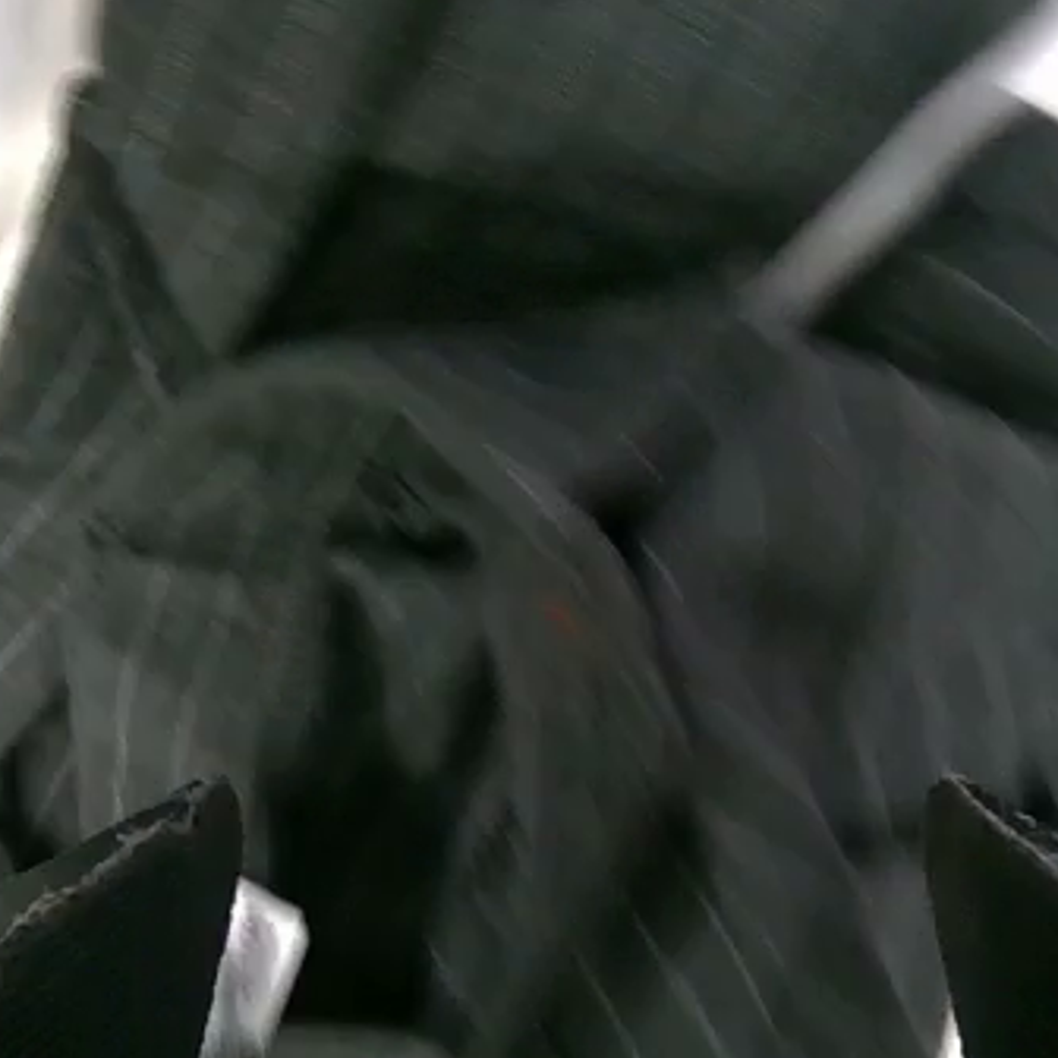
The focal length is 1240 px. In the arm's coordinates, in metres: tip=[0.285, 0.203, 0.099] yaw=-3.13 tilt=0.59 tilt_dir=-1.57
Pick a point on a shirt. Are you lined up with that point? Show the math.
Shirt: pixel (640, 464)
Where the gripper would land: (578, 720)
Error right in the image ≈ 0.009 m
Error up in the image ≈ 0.034 m
Image right, in the arm's axes = (cos(yaw), sin(yaw)) = (cos(-3.13), sin(-3.13)) = (-1.000, -0.012)
Image up, in the arm's axes = (-sin(yaw), cos(yaw)) = (0.012, -1.000)
Move = error right · image right + error up · image up = 0.009 · (-1.000, -0.012) + 0.034 · (0.012, -1.000) = (-0.009, -0.034) m
New position = tip + move = (0.285, 0.203) + (-0.009, -0.034) = (0.276, 0.169) m
Distance to move = √((-0.009)² + (-0.034)²) = 0.035 m
Lined up (within 0.02 m)? 0.035 ≥ 0.02, so no
